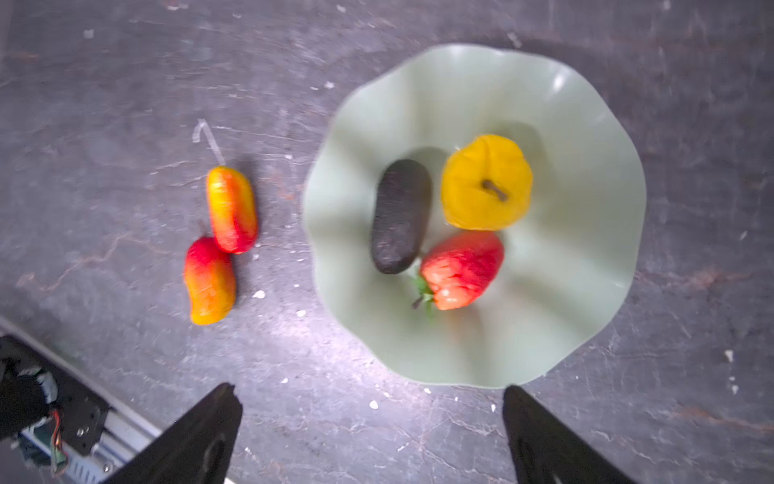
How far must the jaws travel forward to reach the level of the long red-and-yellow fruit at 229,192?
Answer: 7.5 inches in the pointing direction.
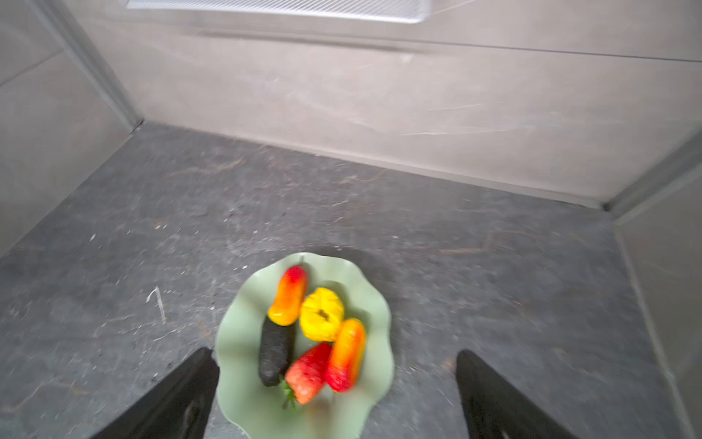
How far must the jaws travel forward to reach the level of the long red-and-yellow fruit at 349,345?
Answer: 5.9 inches in the pointing direction.
